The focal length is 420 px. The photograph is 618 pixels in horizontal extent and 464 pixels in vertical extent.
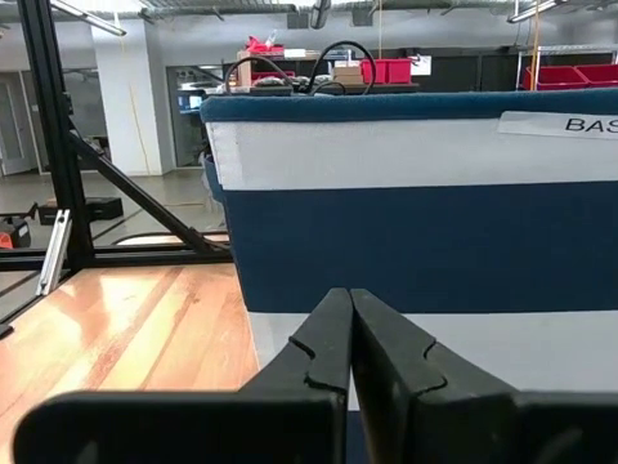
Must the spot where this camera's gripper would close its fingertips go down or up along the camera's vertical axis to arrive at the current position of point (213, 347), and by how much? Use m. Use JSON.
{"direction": "down", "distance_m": 0.112}

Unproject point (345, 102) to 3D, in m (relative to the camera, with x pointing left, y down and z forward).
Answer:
(-0.014, -0.051, 0.166)

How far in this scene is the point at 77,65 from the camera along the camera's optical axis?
16.088 ft

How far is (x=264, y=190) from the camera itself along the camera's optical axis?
7.12 inches

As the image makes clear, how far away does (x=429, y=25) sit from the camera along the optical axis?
4716 millimetres

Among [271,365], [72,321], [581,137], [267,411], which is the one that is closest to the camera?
[267,411]

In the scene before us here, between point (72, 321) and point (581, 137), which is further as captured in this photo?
point (72, 321)

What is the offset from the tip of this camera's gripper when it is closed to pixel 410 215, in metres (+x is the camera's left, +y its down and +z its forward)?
(-0.033, -0.027, 0.072)

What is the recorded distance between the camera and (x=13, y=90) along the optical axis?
4.791 metres

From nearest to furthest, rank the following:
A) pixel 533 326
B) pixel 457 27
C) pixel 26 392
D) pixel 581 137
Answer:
pixel 581 137, pixel 533 326, pixel 26 392, pixel 457 27

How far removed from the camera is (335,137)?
17.1cm

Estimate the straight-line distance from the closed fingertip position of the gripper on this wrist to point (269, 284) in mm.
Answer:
95

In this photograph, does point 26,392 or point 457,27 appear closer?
point 26,392

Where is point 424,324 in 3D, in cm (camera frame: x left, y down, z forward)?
(-5.6, 4.4, 20.2)

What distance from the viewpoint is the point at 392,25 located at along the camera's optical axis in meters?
4.739

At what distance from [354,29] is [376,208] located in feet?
17.190

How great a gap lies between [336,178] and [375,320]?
102 mm

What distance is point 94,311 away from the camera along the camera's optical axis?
57.7 centimetres

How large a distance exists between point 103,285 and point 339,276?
58.2cm

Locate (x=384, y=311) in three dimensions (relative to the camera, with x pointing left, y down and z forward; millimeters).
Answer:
(-16, 17, 89)

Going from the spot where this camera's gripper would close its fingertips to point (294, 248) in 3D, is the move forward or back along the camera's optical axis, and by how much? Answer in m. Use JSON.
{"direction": "forward", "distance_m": 0.082}

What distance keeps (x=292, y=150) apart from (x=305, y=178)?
13mm

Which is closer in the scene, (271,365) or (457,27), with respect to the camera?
(271,365)

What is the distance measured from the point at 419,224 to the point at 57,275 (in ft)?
2.186

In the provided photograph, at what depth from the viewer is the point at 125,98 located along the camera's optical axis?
5017 mm

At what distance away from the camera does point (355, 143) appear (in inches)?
6.73

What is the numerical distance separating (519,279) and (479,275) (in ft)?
0.060
